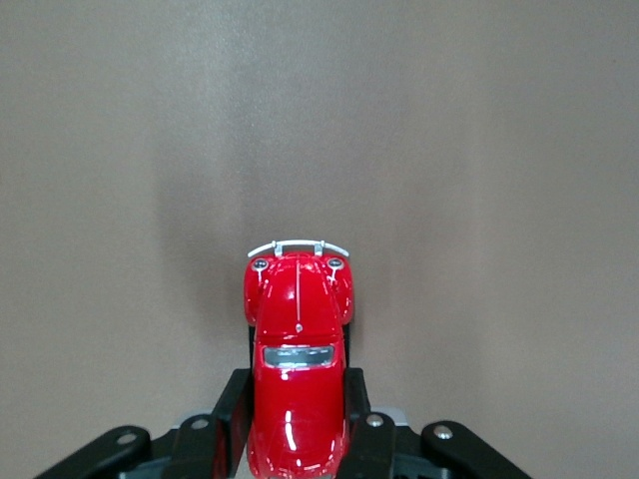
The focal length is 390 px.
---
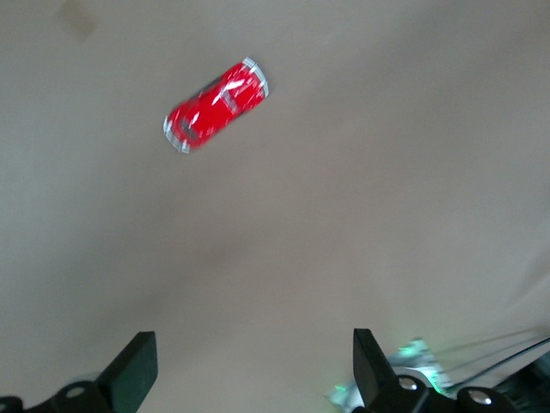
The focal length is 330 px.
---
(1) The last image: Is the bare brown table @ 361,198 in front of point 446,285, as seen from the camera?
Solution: Yes.
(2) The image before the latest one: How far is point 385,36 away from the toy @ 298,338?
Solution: About 5.4 inches.
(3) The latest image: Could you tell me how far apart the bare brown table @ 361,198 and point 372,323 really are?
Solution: About 9.0 inches.
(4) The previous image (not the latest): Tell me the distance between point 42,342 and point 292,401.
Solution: About 4.7 inches.
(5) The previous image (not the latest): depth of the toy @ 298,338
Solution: About 5.6 inches.
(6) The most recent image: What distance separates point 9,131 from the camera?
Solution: About 13.2 inches.
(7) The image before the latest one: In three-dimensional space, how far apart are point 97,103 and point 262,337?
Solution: About 4.9 inches.
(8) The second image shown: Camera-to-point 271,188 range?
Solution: About 16.3 inches.
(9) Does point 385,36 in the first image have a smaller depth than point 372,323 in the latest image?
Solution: Yes.
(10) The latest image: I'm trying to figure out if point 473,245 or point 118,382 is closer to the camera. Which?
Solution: Point 118,382.
